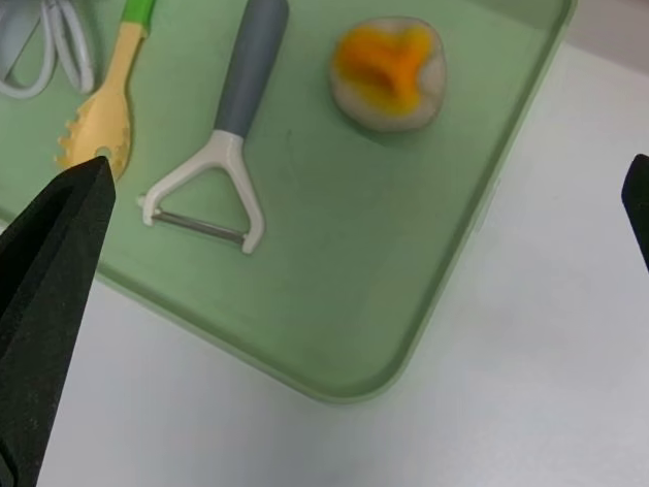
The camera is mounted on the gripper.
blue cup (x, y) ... Blue cup not found
